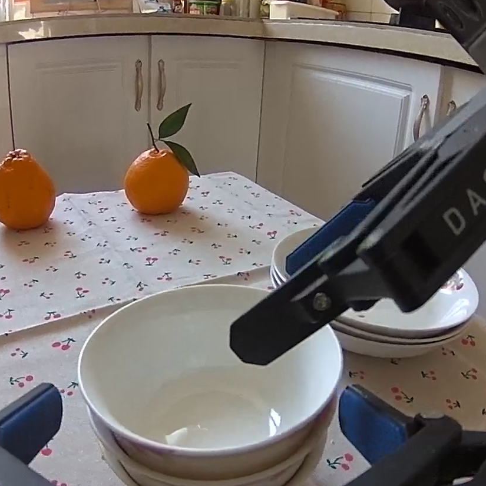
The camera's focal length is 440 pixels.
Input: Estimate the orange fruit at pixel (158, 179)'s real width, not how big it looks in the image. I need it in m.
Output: around 0.077 m
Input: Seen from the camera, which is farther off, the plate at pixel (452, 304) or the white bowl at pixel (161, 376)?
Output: the plate
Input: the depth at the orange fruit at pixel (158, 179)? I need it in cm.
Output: around 51.2 cm
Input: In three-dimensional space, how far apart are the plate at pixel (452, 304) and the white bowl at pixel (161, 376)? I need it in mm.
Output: around 262 mm
